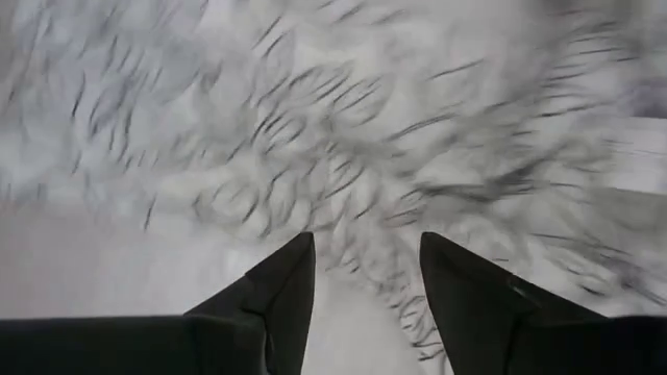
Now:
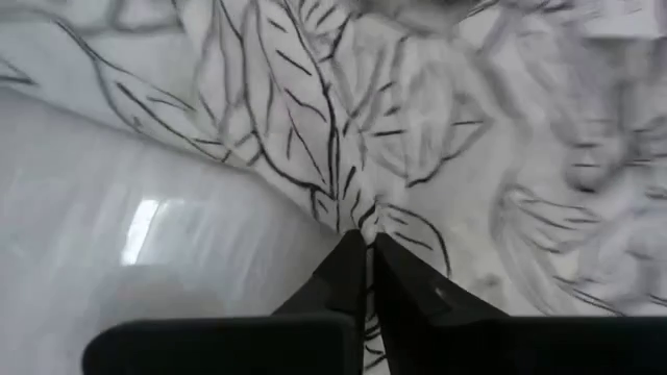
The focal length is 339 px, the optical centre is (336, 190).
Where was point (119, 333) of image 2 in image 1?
on the gripper
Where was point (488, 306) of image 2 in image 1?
on the gripper
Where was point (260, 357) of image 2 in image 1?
on the gripper
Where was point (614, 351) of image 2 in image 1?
on the gripper
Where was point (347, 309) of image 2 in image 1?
on the gripper
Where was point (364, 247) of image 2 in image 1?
on the gripper
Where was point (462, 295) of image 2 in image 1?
on the gripper
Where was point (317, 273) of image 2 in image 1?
on the gripper
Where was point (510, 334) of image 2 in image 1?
on the gripper
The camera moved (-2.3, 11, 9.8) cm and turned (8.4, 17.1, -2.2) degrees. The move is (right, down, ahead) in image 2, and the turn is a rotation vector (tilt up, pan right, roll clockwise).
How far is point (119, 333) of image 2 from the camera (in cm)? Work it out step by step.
Match in image 1: it moves with the camera, so can't triangulate
Depth by eye: about 3.6 cm
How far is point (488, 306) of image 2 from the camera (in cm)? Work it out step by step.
Match in image 1: it moves with the camera, so can't triangulate
Depth by eye: about 6.0 cm
